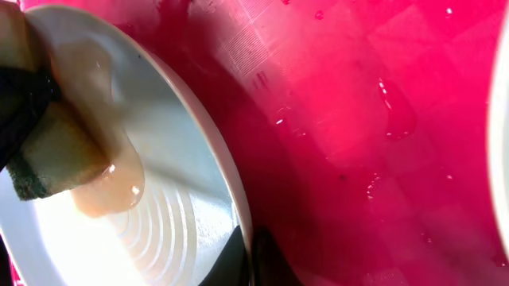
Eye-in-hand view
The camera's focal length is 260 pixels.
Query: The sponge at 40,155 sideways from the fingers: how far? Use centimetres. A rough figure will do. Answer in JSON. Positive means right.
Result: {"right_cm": -9}
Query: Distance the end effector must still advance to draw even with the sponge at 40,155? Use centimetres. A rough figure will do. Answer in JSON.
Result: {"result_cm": 3}
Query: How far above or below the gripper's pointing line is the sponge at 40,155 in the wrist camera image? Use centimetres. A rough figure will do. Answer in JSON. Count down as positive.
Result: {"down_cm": -2}
